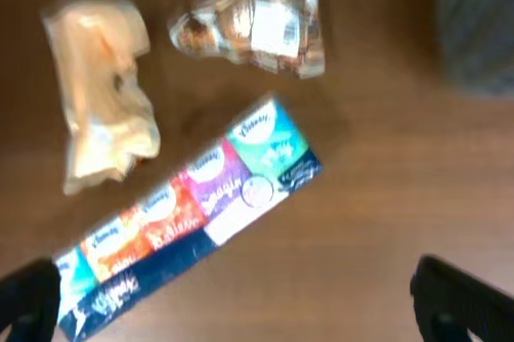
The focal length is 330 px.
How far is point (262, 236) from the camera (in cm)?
32.5
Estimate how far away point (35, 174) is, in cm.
36.9
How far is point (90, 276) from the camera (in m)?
0.281
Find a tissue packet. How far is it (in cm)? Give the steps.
Pixel: (153, 241)
Edge pixels: (153, 193), (201, 257)
Apparent size = sqrt((201 - 153)^2 + (257 - 193)^2) = 80 px
True size ≈ 7.0 cm
Depth = focal length * true size / apparent size = 330 * 7.0 / 80 = 28.9 cm
